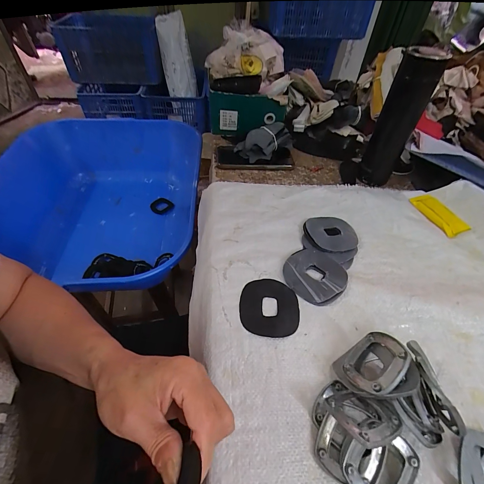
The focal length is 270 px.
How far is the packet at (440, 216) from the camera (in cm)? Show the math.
Opposite edges: (416, 196), (460, 234)
Physical size ≈ 10.5 cm
Size in the image = √((460 - 416)² + (234 - 196)²) = 58 px
Distance from the camera = focal length × physical size / size in the image = 270 × 10.5 / 58 = 48.9 cm
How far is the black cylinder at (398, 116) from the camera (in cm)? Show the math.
Opposite edges: (431, 47), (363, 183)
Physical size ≈ 28.2 cm
Size in the image = √((431 - 363)² + (183 - 47)²) = 152 px
Distance from the camera = focal length × physical size / size in the image = 270 × 28.2 / 152 = 50.1 cm
